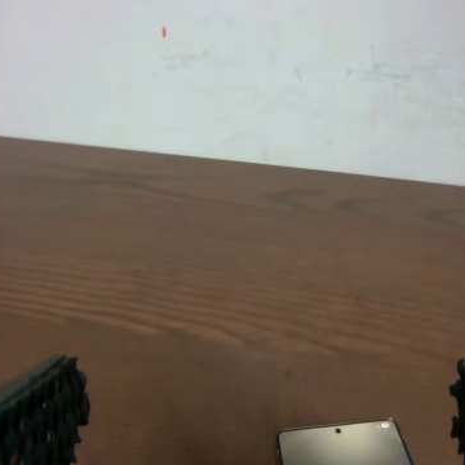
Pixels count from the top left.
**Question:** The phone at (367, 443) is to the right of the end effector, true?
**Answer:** Yes.

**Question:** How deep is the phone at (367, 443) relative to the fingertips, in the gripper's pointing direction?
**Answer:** 97 millimetres.

